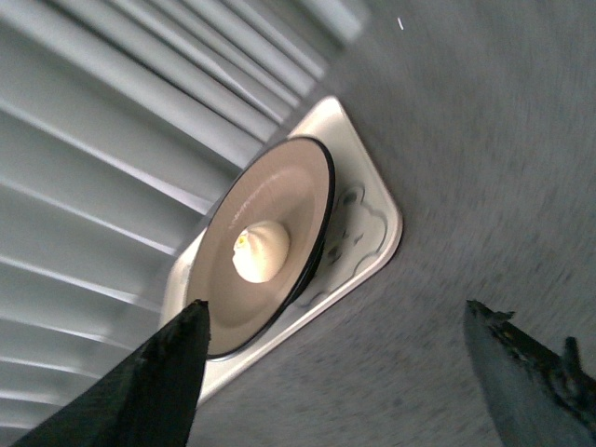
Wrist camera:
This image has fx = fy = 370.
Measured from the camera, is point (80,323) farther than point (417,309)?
Yes
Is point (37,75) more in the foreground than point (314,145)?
No
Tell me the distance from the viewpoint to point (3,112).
Approx. 51.0 cm
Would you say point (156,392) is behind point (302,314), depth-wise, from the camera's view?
No
